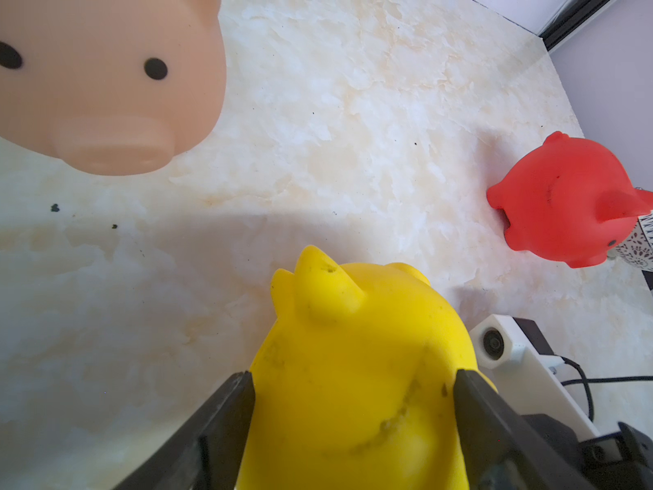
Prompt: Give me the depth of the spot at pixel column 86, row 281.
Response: 146 mm

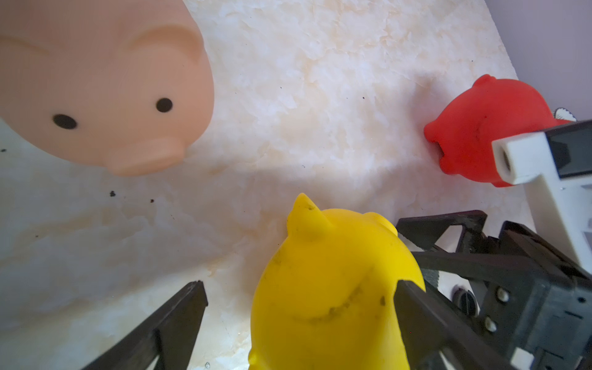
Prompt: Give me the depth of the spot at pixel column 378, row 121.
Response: 268 mm

